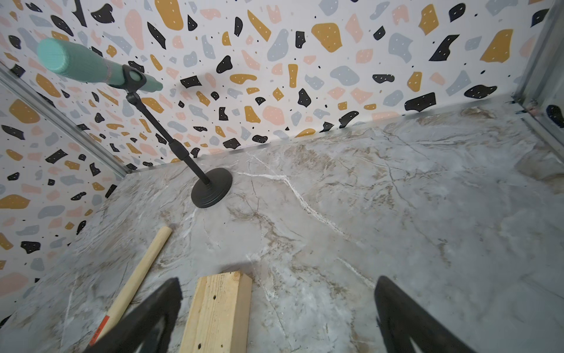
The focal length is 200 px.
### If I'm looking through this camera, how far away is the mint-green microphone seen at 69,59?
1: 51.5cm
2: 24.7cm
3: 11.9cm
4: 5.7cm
2: 24.7cm

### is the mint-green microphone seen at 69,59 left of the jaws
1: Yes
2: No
1: Yes

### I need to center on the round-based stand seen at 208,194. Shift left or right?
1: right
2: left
2: left

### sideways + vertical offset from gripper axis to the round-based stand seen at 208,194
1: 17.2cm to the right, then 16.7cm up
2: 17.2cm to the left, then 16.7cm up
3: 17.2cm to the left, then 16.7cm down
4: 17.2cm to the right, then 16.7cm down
3: 17.2cm to the left, then 16.7cm down

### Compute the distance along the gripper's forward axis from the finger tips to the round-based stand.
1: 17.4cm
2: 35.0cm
2: 35.0cm

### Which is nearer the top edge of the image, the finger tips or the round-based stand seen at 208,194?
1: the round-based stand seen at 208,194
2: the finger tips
1: the round-based stand seen at 208,194

